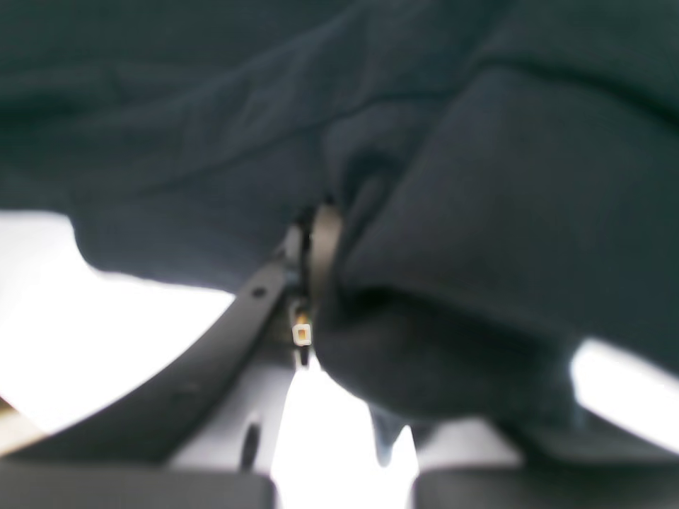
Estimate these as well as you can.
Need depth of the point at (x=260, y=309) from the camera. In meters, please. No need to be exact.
0.08 m.
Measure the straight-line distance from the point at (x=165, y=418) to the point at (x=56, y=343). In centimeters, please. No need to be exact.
33 cm.
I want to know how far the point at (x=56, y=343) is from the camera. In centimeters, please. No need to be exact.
31 cm.
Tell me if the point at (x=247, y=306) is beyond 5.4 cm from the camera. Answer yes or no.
Yes.
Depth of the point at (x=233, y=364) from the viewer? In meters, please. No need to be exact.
0.06 m.
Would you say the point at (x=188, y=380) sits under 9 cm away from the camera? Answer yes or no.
Yes.
